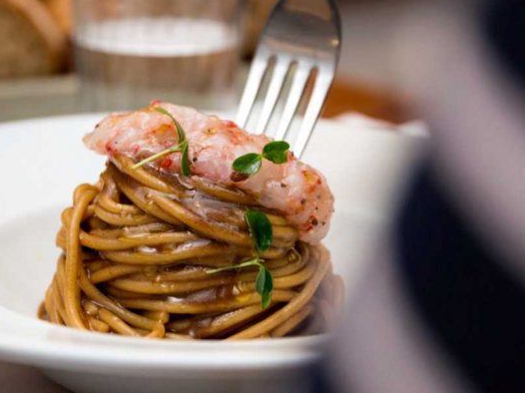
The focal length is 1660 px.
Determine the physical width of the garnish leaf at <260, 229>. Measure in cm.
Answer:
The garnish leaf at <260, 229> is roughly 0.6 centimeters across.
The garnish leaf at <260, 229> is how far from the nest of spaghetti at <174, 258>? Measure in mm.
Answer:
The direct distance between the nest of spaghetti at <174, 258> and the garnish leaf at <260, 229> works out to 26 millimeters.
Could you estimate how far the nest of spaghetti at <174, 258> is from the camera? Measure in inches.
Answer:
Seen from the camera, the nest of spaghetti at <174, 258> lies at a depth of 17.9 inches.
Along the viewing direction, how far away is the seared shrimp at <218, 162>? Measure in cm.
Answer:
The distance from the camera to the seared shrimp at <218, 162> is 44.8 centimeters.
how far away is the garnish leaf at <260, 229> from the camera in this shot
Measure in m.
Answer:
From the viewpoint of this photo, the garnish leaf at <260, 229> is 0.448 meters away.
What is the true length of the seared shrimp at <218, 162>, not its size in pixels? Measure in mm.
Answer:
The overall length of the seared shrimp at <218, 162> works out to 66 millimeters.
